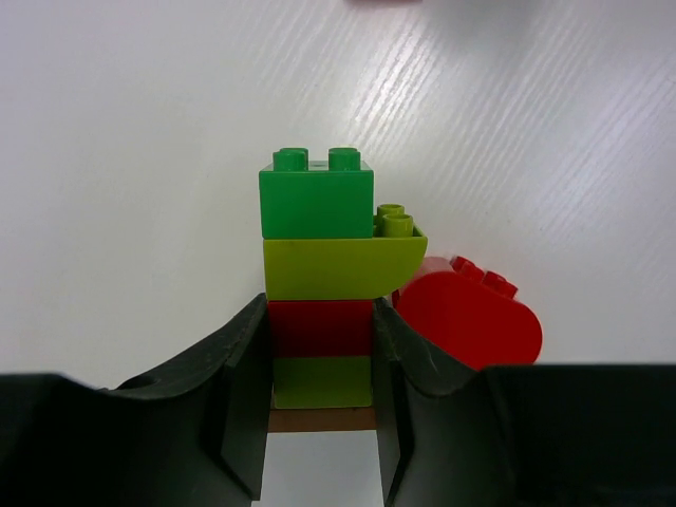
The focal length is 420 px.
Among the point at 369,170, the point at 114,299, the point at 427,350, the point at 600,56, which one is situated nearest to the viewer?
the point at 427,350

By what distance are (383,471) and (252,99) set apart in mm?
162

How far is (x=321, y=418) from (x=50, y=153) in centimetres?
18.3

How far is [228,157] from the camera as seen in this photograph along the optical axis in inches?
7.74

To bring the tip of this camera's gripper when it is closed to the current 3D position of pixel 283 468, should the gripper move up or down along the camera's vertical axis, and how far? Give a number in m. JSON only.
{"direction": "down", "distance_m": 0.098}

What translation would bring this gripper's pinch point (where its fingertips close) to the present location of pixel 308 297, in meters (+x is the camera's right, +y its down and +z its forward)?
(-0.003, -0.005, -0.023)

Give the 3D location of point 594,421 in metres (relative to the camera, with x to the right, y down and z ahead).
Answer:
(0.019, 0.013, 0.031)

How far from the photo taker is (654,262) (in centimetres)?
19.2

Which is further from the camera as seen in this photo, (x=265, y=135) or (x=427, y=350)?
(x=265, y=135)

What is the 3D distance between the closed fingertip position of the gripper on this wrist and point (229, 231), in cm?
7.8

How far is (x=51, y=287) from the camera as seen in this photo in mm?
214

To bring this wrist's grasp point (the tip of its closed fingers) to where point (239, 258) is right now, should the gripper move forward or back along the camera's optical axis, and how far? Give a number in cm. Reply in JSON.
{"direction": "forward", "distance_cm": 5.6}

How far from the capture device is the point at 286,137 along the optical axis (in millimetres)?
193

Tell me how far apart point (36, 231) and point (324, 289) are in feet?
0.571

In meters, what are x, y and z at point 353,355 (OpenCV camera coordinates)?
(0.004, 0.032, 0.132)

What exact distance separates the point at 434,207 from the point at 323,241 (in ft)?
0.298

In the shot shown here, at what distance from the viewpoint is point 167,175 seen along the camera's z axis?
0.657ft

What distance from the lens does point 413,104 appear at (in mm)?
187

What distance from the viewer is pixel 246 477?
0.313 feet

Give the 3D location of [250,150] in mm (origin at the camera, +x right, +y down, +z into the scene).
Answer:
(-43, -49, 196)

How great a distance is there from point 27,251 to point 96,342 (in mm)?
58

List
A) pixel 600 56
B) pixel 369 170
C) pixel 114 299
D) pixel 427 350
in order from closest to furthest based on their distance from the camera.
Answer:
pixel 427 350
pixel 369 170
pixel 600 56
pixel 114 299

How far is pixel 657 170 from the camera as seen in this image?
18.5 centimetres

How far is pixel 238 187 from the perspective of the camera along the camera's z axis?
199 millimetres

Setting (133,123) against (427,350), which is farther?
(133,123)

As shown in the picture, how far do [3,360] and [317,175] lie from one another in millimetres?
223

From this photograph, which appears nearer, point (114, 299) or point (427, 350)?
point (427, 350)
